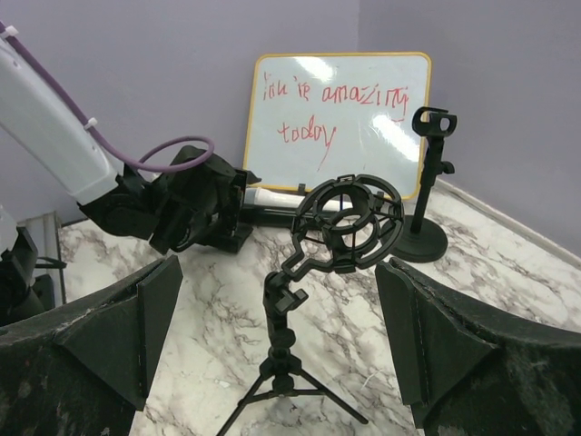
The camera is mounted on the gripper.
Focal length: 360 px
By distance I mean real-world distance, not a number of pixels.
Kindly provide the distance between the point at [22, 395] and the point at [400, 350]. Roughly is fine. 10 cm
Checking: how far is the point at [175, 113] from my camera right now? Roughly is fine. 72 cm
Checking: how far is the point at [22, 395] from my camera right now? Roughly is fine. 6 cm
How far from the camera would you say the point at [386, 212] is? Roughly is fine. 30 cm
